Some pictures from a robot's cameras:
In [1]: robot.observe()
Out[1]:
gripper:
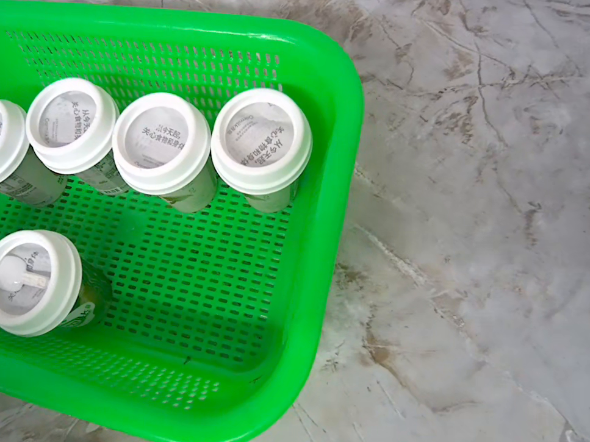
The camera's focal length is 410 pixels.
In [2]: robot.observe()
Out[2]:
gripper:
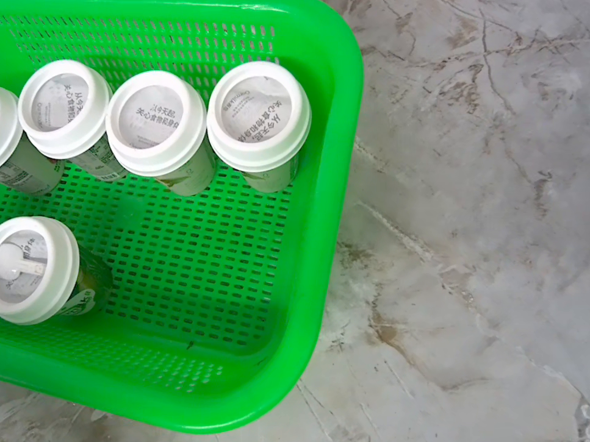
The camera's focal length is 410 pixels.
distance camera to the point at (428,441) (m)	0.275
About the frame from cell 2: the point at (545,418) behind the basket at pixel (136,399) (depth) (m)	0.058
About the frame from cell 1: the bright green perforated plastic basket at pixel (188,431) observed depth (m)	0.212
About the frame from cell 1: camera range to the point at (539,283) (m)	0.315
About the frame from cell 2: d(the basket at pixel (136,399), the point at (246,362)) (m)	0.097
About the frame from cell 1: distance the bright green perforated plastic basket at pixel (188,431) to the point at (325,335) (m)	0.135
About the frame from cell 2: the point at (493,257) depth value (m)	0.310
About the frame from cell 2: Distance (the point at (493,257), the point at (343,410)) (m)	0.152
